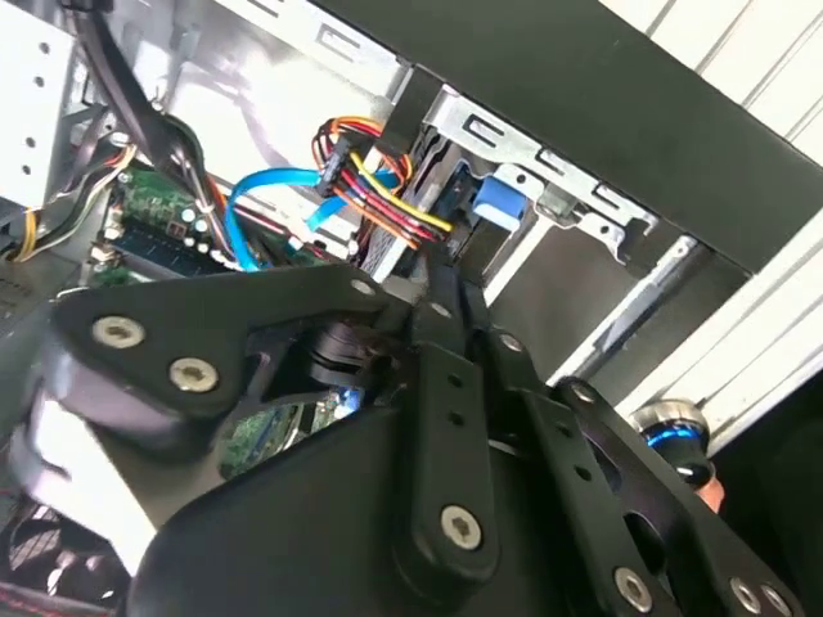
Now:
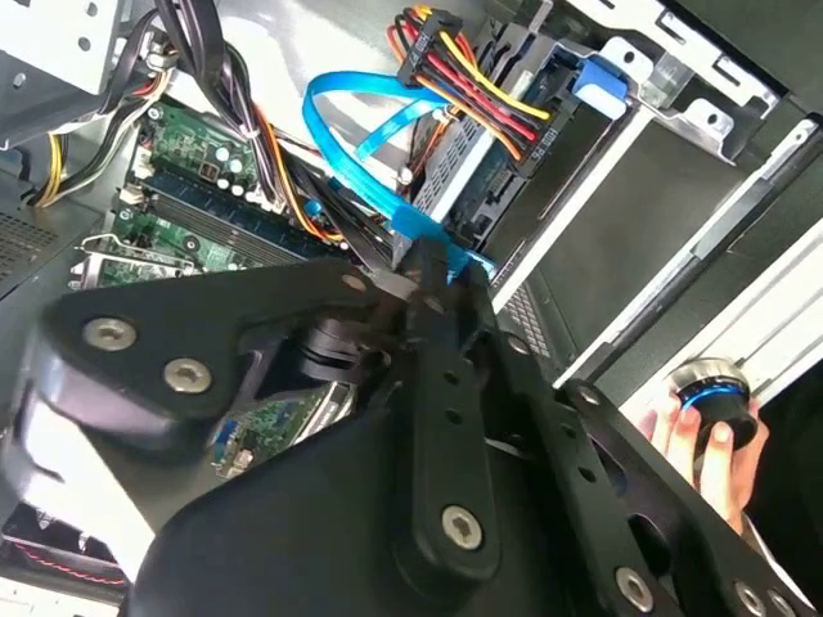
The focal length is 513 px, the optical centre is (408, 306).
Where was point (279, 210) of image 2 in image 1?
[241, 268]
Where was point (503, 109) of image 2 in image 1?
[411, 220]
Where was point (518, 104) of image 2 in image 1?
[425, 216]
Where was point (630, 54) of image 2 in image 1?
[522, 177]
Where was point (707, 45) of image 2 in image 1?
[585, 176]
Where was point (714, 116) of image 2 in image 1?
[605, 227]
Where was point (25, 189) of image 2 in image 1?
[4, 244]
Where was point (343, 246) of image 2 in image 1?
hidden
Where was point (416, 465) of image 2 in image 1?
on the gripper
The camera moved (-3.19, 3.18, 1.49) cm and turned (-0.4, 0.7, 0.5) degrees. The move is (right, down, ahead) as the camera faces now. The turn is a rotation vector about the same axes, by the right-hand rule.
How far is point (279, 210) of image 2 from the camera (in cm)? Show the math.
Match in image 1: (241, 268)
Lens distortion: small
Corrected for the turn = (241, 268) rotated by (0.4, -0.7, -0.5) degrees = (234, 266)
Disparity in y = 266 − 210 = 56 px
Pixels from centre = 266 − 306 = -40 px
Depth = (focal length × move down − pixels from centre × move ahead) / disparity = (513 × 3.18 − (-40) × 1.49) / 56 = (1631.34 − (-59.6)) / 56 = 1690.94 / 56 = 30.2 cm
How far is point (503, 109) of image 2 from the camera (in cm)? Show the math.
Match in image 1: (411, 220)
Lens distortion: small
Corrected for the turn = (411, 220) rotated by (0.4, -0.7, -0.5) degrees = (404, 216)
Disparity in y = 216 − 109 = 107 px
Pixels from centre = 216 − 306 = -90 px
Depth = (focal length × move down − pixels from centre × move ahead) / disparity = (513 × 3.18 − (-90) × 1.49) / 107 = (1631.34 − (-134.1)) / 107 = 1765.44 / 107 = 16.5 cm
